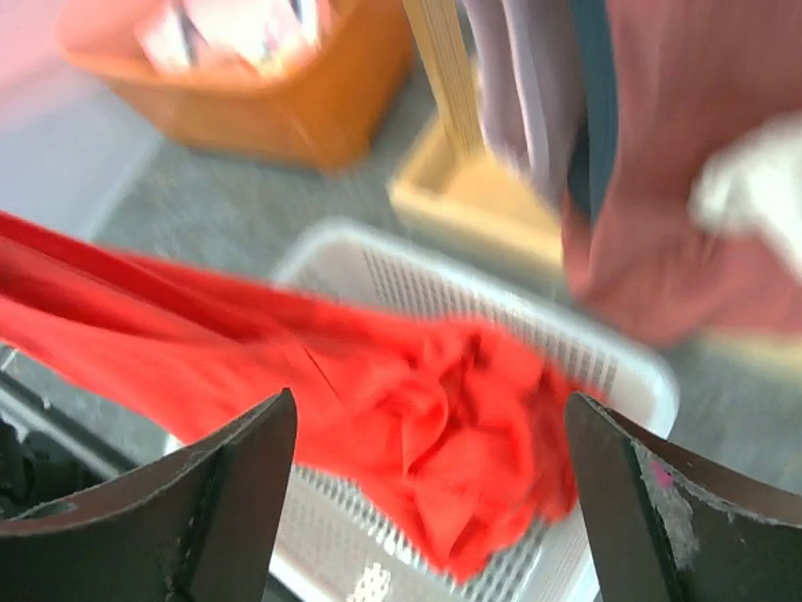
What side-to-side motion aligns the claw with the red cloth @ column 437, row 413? right: 3 mm
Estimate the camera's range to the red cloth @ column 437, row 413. around 412 mm
